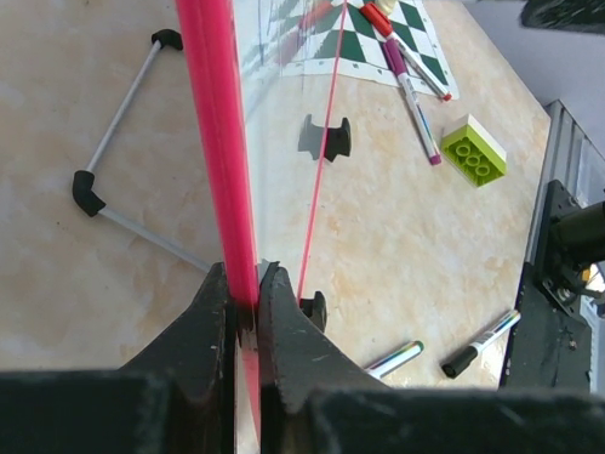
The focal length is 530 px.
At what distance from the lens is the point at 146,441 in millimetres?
34

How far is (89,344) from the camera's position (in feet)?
0.81

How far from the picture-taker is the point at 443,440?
0.119 feet

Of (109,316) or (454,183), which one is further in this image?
(454,183)

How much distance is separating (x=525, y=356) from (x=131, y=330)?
1.273 feet

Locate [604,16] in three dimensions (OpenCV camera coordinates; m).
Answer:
(0.100, -0.070, 0.183)

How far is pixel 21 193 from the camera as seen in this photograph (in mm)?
251

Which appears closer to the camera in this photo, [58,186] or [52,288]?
[52,288]

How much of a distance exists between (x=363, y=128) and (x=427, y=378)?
0.22 m

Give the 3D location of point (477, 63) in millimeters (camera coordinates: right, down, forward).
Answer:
(226, -214, 704)

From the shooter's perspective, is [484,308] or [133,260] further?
[484,308]

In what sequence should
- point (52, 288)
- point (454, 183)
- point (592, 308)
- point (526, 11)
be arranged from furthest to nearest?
1. point (592, 308)
2. point (454, 183)
3. point (52, 288)
4. point (526, 11)

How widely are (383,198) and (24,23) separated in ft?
0.99

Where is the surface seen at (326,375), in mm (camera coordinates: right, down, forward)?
(3, 21, 76)

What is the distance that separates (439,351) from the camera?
0.43 m

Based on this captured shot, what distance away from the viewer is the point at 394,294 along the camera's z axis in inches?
16.52

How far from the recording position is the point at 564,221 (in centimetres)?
63.3

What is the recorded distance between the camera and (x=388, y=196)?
463 millimetres

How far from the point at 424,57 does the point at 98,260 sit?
1.546 feet

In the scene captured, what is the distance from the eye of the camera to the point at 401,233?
455 mm

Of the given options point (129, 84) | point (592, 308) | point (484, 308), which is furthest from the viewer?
point (592, 308)

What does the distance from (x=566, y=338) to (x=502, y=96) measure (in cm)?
32.2

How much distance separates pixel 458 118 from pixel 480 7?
293 mm
